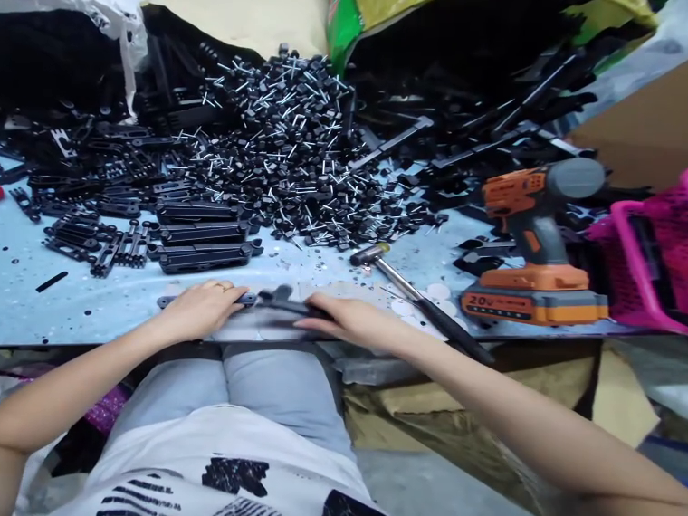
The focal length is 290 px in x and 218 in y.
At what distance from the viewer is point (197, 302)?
0.988 feet

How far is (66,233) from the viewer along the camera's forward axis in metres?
0.324

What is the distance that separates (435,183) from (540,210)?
176mm

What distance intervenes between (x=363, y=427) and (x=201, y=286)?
89.5 centimetres

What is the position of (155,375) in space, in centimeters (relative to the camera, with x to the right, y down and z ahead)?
(-26.6, 23.4, 35.0)

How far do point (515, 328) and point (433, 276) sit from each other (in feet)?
0.473

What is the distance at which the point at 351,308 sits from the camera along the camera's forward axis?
354 mm

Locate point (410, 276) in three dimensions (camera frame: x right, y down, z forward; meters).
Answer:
(0.092, 0.040, 0.529)

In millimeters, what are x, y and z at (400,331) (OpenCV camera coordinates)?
(52, 102, 345)

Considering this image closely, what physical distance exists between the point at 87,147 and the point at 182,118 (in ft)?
0.603

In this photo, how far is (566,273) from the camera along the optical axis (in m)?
0.452

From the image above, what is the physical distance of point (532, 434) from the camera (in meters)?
0.325

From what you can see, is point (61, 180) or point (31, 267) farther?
point (61, 180)

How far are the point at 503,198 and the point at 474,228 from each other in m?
0.160

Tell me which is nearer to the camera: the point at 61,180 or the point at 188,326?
the point at 188,326

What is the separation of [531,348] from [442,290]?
347 mm

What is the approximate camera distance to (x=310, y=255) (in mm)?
480

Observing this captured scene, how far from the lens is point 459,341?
0.482m

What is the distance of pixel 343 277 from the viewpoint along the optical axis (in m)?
0.483

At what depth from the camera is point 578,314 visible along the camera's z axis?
1.466 feet
